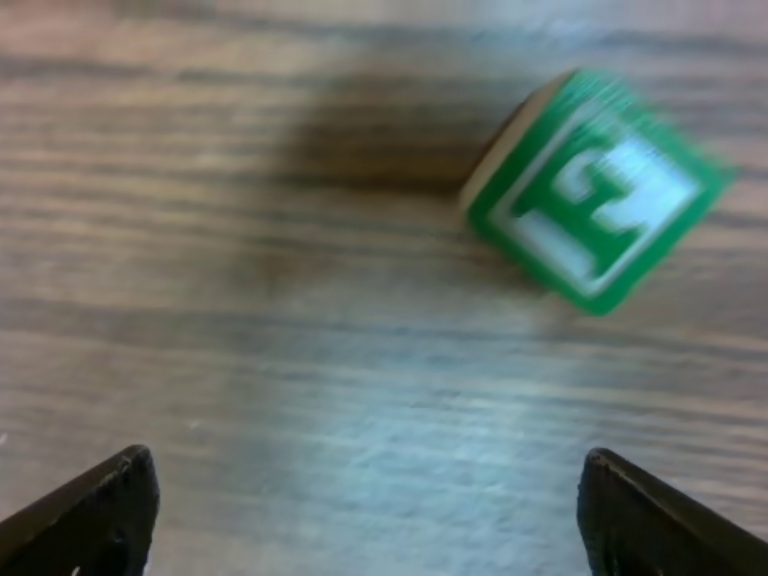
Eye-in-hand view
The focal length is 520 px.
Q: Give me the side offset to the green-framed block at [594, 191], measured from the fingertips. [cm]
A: Right 3.5 centimetres.
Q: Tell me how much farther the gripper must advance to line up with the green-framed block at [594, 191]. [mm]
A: 7 millimetres.
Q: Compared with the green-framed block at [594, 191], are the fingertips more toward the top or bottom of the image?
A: Bottom.
